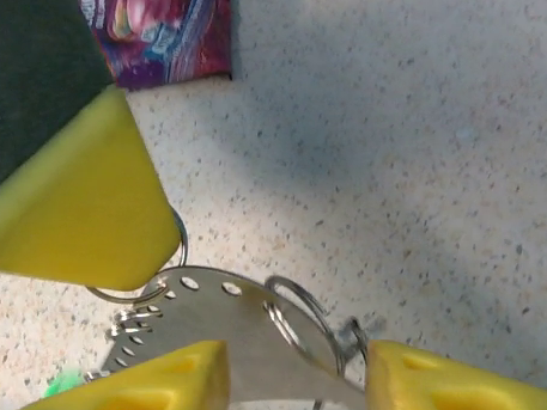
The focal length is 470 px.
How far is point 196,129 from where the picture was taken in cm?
29.9

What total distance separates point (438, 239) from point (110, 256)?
0.182 meters

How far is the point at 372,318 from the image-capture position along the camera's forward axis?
0.217m

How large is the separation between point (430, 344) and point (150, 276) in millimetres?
152

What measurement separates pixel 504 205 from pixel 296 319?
155mm

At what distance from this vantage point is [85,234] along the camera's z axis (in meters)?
0.077

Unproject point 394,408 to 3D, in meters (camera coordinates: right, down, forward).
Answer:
(0.019, 0.031, 0.072)

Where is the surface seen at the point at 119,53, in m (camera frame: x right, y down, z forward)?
(-0.103, -0.102, 0.314)

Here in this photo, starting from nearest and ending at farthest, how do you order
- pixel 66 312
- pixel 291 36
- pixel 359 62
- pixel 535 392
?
1. pixel 535 392
2. pixel 66 312
3. pixel 359 62
4. pixel 291 36

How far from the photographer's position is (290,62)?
312mm

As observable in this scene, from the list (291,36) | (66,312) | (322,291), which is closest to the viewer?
(322,291)

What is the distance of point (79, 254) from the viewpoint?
0.259 ft

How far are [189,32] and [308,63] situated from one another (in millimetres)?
82

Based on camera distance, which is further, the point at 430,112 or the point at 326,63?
the point at 326,63

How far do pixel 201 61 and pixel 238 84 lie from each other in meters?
0.028

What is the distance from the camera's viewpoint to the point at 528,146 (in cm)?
24.3

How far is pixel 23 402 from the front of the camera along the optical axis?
23.2 centimetres

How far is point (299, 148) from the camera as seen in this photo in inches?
10.79

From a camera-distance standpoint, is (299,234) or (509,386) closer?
(509,386)

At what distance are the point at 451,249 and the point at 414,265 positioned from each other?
0.020 meters

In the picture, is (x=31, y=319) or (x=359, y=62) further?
(x=359, y=62)

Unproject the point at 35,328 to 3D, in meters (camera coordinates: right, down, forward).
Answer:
(-0.125, 0.065, 0.251)

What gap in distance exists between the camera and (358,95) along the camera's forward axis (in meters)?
0.285
